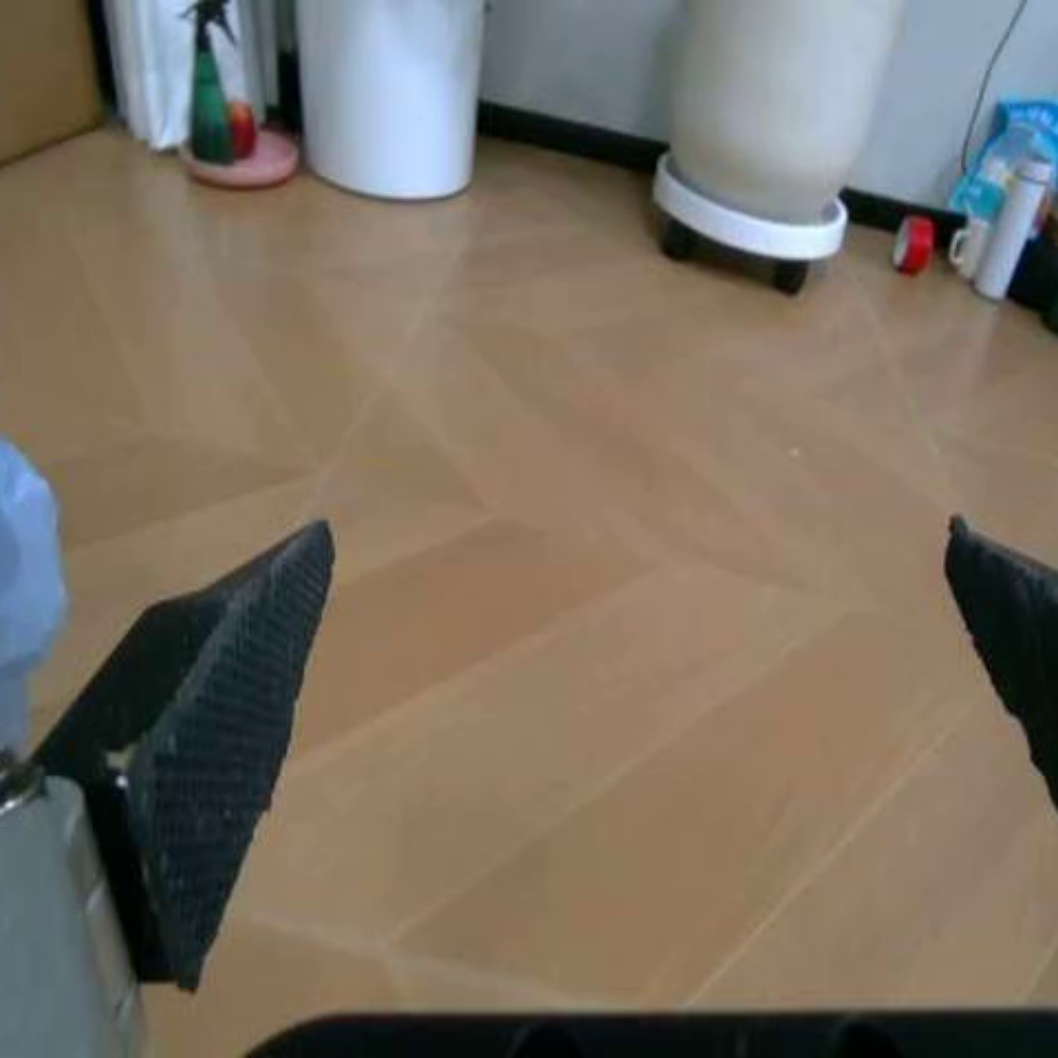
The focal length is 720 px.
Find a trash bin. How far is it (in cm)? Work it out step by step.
Position in the image: (389, 67)
Endpoints: (303, 99), (477, 99)
Size in pixels = 477 - 303 = 174 px
Actual size ≈ 33.7 cm
Depth = focal length * actual size / size in pixels = 720 * 33.7 / 174 = 139.4 cm
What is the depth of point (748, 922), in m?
0.539
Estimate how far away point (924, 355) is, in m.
1.299
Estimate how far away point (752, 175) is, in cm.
129.5
